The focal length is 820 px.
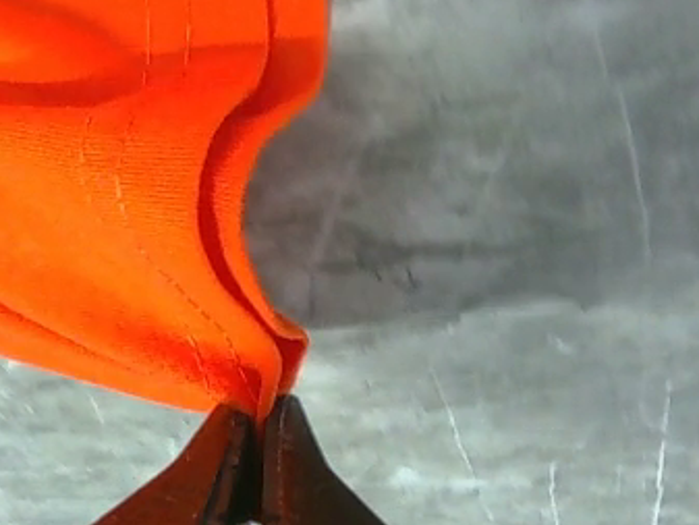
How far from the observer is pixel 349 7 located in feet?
0.386

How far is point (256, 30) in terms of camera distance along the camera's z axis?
0.113 metres

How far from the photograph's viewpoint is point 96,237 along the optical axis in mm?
133

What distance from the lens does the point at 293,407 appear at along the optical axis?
132mm

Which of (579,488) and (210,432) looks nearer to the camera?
(210,432)

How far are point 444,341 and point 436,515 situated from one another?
0.065 metres

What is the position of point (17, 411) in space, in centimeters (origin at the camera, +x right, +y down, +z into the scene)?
(-8.3, 3.7, 19.7)

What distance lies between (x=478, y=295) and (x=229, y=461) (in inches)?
2.53

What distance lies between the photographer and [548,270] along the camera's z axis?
0.480 ft

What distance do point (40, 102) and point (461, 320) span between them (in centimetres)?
8.4

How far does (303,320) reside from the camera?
162 mm

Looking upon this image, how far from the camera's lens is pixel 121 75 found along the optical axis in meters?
0.120

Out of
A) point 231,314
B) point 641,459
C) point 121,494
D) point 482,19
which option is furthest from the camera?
point 121,494

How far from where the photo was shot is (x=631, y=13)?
114mm

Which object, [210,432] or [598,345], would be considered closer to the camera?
[210,432]

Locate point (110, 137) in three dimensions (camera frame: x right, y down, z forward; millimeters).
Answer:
(-36, -19, 123)

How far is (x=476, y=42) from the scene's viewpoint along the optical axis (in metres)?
0.120

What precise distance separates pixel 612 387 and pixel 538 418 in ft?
0.058

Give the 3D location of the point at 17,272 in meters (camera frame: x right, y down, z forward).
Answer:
(-0.060, 0.002, 0.144)

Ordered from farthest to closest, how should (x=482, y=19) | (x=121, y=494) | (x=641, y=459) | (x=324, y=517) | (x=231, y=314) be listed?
(x=121, y=494)
(x=641, y=459)
(x=231, y=314)
(x=482, y=19)
(x=324, y=517)

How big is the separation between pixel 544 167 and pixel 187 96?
0.186ft

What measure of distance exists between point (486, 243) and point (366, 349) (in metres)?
0.036
